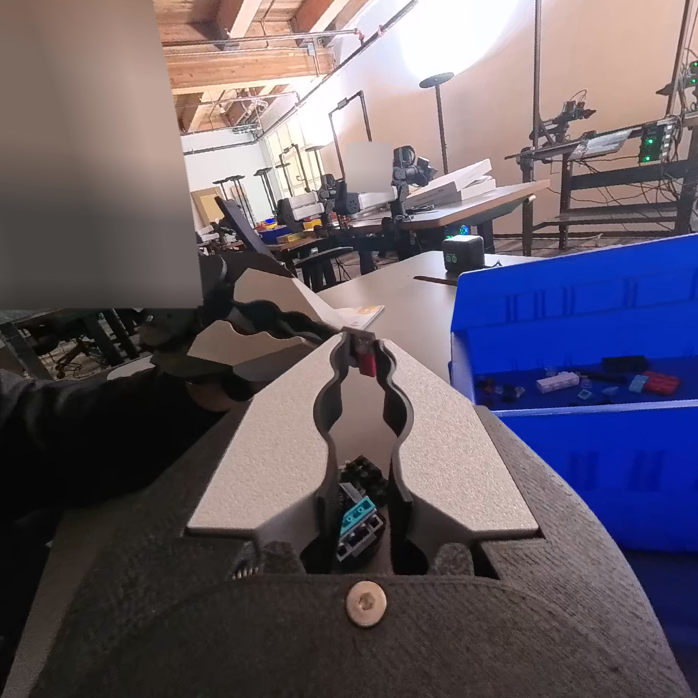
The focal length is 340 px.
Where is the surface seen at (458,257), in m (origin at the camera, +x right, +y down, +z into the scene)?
(0.210, -0.171, 0.647)

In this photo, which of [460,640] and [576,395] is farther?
[576,395]

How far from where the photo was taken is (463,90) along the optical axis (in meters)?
4.074

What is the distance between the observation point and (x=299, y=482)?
0.072 m

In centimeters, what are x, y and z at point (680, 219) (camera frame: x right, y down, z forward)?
(214.5, -83.0, 213.7)

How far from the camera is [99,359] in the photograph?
346.2 cm

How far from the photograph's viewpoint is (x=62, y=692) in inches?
1.73

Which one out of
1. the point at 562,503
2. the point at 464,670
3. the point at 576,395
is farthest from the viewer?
the point at 576,395

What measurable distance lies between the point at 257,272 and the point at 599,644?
0.213 metres

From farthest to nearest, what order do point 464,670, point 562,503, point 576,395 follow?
point 576,395
point 562,503
point 464,670

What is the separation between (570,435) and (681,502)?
0.065 m

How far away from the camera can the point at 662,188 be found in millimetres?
2371

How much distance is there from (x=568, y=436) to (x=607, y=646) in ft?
0.316

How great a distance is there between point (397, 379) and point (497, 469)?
40 mm

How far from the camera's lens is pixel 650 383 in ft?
0.827

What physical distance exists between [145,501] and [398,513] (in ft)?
0.172

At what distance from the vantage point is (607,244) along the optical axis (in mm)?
3115

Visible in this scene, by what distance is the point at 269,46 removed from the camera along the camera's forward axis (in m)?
5.242

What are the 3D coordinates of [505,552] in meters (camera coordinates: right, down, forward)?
(0.029, 0.037, 0.058)

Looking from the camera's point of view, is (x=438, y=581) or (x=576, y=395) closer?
(x=438, y=581)

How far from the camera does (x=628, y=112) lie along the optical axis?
2.899 meters

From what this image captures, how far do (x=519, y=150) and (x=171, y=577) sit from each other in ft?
15.662
